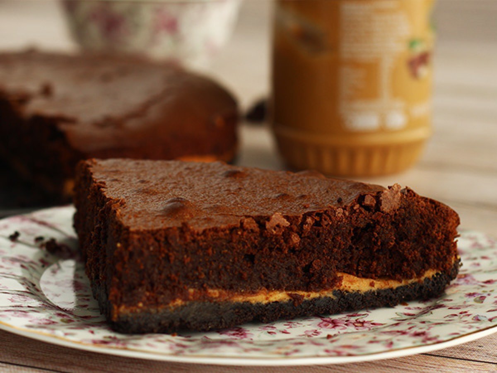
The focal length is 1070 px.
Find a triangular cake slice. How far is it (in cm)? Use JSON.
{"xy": [250, 243], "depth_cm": 31.9}
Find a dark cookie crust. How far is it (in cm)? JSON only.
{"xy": [273, 311], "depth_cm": 32.5}
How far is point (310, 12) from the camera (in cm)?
47.0
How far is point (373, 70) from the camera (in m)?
0.472
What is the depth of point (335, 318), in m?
0.326
